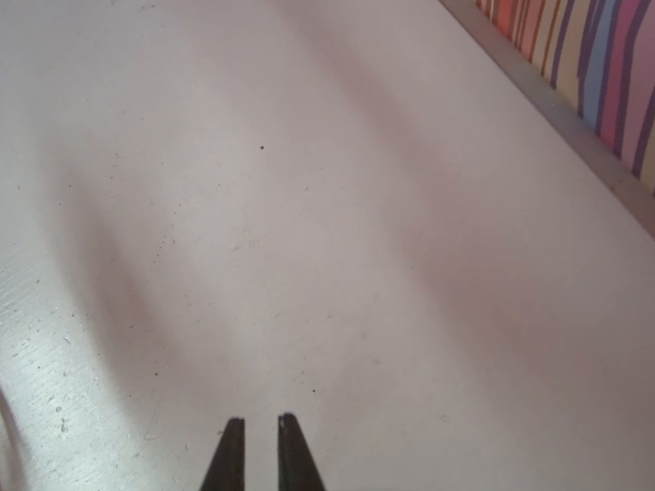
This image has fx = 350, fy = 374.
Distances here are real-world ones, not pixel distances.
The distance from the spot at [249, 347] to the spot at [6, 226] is 0.198 m.
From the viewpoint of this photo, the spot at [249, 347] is 0.223 m away.
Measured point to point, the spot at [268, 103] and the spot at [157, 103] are 0.086 m apart.
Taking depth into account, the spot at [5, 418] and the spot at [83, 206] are 0.141 m apart.
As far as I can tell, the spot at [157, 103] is 0.246 m from the camera.
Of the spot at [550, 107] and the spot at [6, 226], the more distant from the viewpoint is the spot at [550, 107].
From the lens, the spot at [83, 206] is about 0.224 m away.
